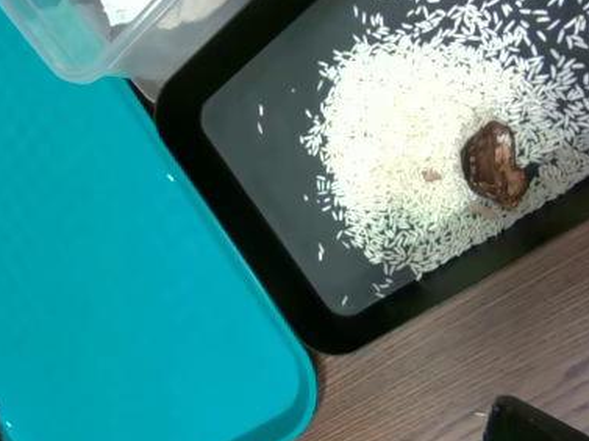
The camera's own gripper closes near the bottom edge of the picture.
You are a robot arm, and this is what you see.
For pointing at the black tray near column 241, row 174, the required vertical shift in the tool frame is down.
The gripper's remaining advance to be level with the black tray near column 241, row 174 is 24.1 cm.
